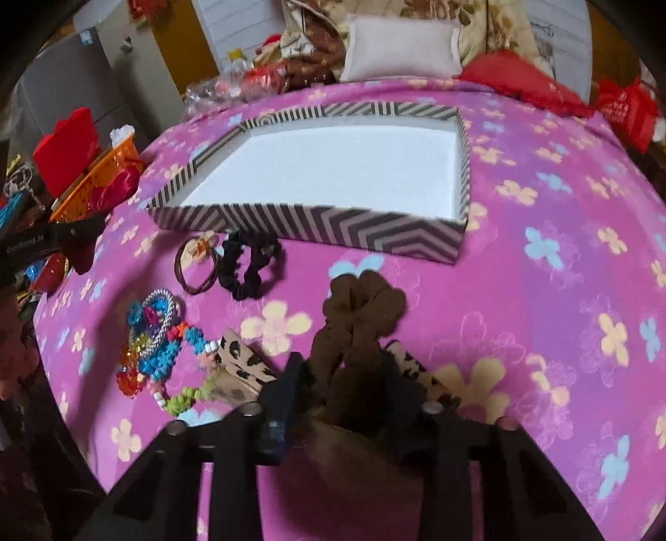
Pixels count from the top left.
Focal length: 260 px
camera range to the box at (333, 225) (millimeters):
159
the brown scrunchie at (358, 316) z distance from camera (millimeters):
135
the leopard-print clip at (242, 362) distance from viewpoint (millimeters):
127
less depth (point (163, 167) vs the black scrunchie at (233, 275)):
black scrunchie at (233, 275)
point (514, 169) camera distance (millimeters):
198
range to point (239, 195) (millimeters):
249
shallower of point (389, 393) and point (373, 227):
point (389, 393)
